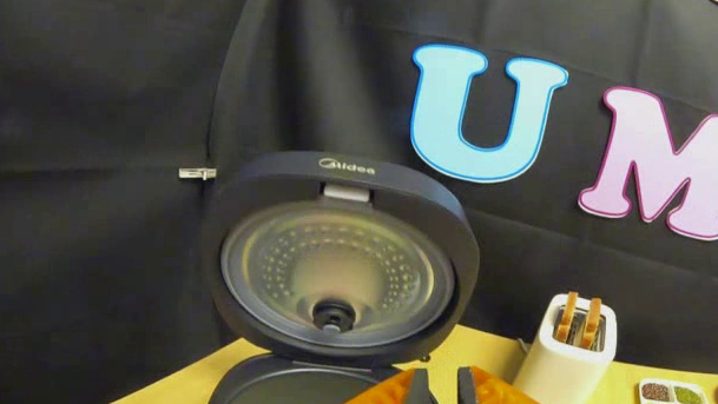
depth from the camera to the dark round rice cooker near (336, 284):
33 cm.
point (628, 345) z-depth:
64 cm.
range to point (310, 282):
33 cm.
